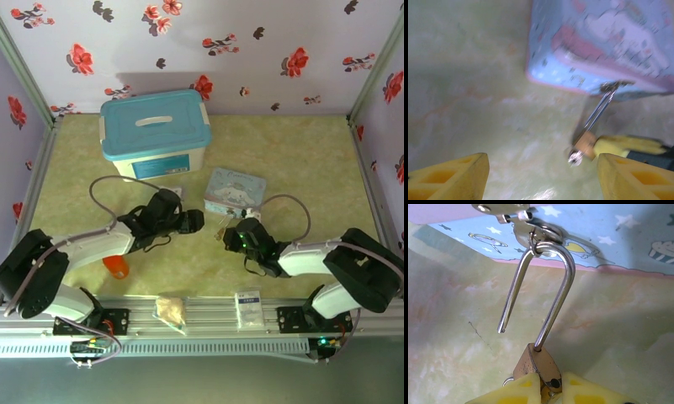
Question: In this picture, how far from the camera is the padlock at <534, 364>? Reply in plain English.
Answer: 3.8 inches or so.

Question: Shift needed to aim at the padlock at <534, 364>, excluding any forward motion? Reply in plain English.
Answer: Move 0.3 inches to the left and 0.2 inches up to align with the padlock at <534, 364>.

